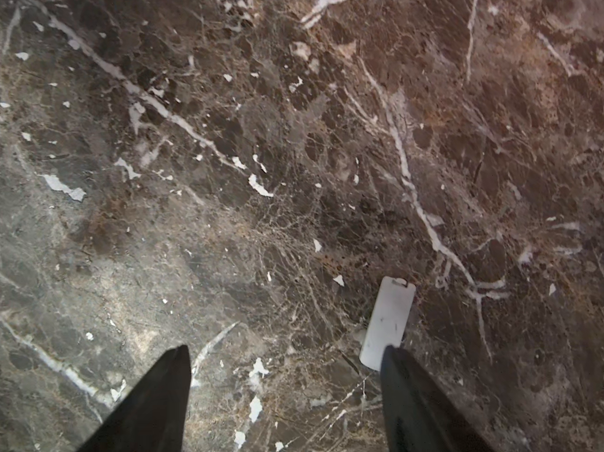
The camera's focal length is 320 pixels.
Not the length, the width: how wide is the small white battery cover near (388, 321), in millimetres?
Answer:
Approx. 25 millimetres
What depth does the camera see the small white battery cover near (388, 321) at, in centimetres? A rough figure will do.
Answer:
Approx. 22 centimetres
